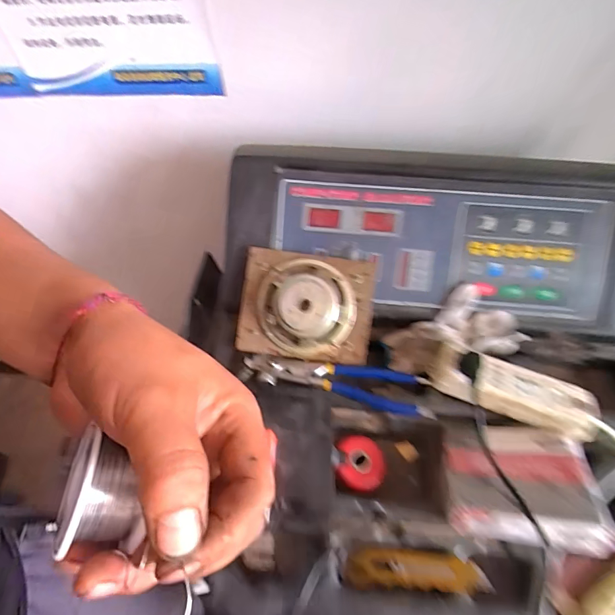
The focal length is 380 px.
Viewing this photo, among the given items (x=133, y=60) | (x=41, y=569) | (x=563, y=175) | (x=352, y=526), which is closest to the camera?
(x=41, y=569)

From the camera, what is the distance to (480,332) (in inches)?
19.67

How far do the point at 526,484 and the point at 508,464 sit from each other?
0.079 ft

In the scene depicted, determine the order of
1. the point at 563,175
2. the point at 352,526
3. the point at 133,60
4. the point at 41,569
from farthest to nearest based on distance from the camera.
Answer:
the point at 133,60 > the point at 563,175 > the point at 352,526 > the point at 41,569

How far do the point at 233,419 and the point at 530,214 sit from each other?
1.594 feet

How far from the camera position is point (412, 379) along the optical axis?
471 millimetres

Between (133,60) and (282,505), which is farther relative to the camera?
(133,60)

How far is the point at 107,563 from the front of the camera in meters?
0.15

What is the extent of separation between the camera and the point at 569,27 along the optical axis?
43.3 centimetres

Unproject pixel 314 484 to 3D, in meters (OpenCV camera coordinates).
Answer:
(0.007, 0.169, 0.360)

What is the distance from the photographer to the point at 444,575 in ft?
1.28

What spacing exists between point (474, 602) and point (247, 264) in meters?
0.46

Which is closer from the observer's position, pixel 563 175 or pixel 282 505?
pixel 282 505

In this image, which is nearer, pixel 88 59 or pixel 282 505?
pixel 282 505

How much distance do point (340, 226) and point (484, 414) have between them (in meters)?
0.29

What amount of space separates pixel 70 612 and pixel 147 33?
678 millimetres

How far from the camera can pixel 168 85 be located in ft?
1.85

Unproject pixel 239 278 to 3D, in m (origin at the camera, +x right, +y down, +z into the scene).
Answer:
(-0.097, -0.041, 0.535)

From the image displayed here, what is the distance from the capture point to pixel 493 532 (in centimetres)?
38.0

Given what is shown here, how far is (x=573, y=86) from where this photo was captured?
51.4 centimetres

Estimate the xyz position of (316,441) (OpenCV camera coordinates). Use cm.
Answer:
(0.9, 13.5, 37.9)

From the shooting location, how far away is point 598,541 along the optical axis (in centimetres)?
35.1

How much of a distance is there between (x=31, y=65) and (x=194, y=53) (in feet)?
0.83
